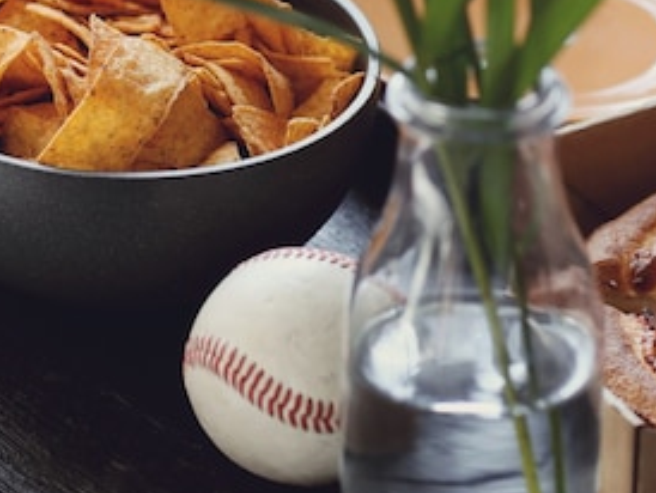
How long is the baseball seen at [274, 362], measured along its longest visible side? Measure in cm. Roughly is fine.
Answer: 7 cm
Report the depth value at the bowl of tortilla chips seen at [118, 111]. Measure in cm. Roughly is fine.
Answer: 112 cm
